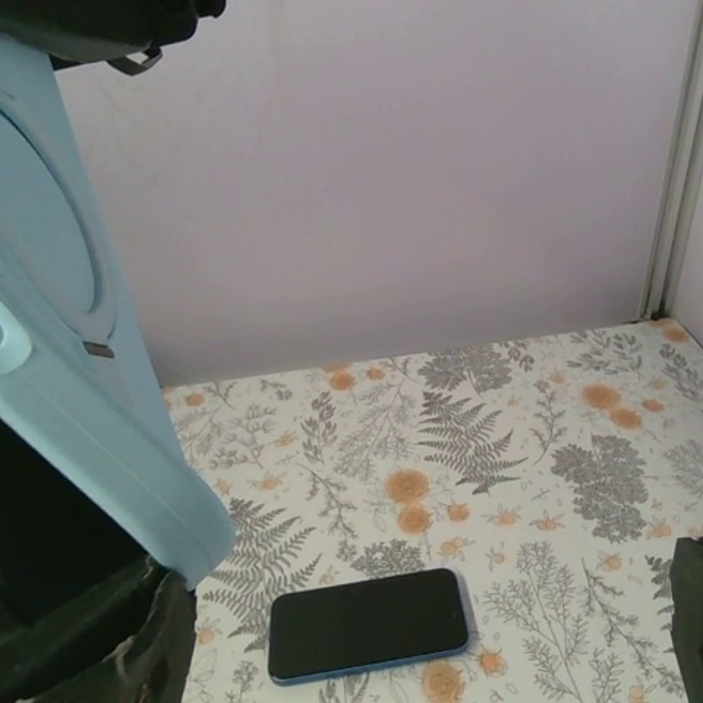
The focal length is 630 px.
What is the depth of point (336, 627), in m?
0.470
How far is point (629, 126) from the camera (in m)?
0.697
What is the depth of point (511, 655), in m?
0.455
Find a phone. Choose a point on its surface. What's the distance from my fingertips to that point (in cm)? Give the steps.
Where the fingertips would meet: at (435, 581), depth ≈ 9.5 cm
Phone: at (380, 623), depth ≈ 47.1 cm
Forward = object depth - fingertip depth = 47.1 - 9.5 = 37.6 cm
Right of the fingertips ≈ -3.4 cm
Down from the fingertips ≈ 16.6 cm
Total distance = √(forward² + right² + down²) = √(37.6² + (-3.4)² + 16.6²) = 41.2 cm
